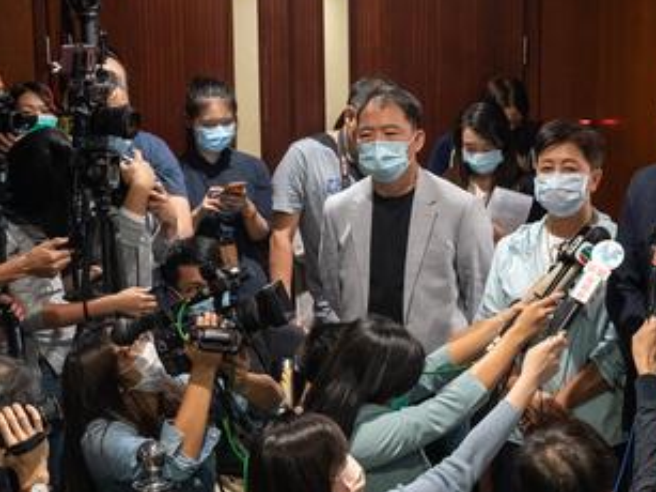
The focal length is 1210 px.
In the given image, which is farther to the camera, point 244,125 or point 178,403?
point 244,125

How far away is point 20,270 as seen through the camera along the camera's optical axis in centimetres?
303

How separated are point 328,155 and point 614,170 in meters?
1.41

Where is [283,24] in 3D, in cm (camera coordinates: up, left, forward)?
(94, 19, 521)

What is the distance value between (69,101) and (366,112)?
0.86m

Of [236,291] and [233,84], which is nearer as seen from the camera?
[236,291]

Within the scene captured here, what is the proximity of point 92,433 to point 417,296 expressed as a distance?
3.86 feet

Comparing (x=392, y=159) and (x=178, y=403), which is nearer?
(x=178, y=403)

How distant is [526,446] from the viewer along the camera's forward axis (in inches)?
84.7

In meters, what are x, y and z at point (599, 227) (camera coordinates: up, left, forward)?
(0.04, -0.64, 2.82)

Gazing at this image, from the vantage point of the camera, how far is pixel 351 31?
5237mm

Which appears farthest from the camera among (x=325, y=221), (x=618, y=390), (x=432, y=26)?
(x=432, y=26)

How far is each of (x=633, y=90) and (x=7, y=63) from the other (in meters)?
2.52

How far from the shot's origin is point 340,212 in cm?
348

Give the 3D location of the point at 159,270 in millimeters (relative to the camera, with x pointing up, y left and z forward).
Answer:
(-69, 465, 3433)

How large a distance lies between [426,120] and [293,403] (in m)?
2.52

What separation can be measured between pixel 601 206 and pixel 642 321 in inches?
93.5

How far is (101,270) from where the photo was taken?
3123 millimetres

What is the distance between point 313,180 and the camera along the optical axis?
405cm

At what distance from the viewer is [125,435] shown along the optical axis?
8.03 feet

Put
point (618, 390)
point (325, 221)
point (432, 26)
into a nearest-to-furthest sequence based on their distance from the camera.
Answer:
point (618, 390)
point (325, 221)
point (432, 26)

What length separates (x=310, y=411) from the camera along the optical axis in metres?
2.46

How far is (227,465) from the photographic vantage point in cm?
293
